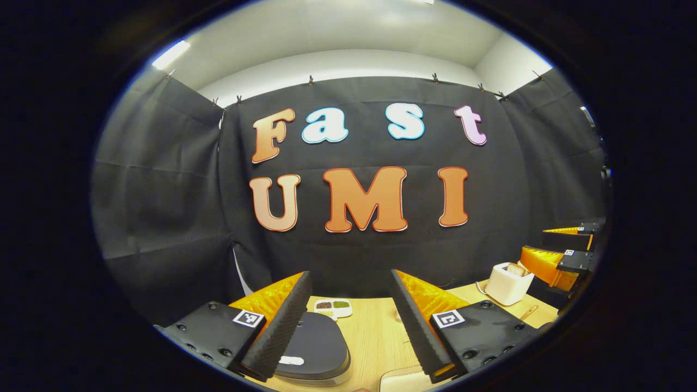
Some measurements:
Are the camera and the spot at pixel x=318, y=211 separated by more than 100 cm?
no
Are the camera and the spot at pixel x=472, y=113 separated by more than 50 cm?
yes
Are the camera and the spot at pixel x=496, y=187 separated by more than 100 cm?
no
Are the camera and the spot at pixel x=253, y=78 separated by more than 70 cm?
yes
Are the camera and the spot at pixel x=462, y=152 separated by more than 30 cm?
yes
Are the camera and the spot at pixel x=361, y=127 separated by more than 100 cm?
no
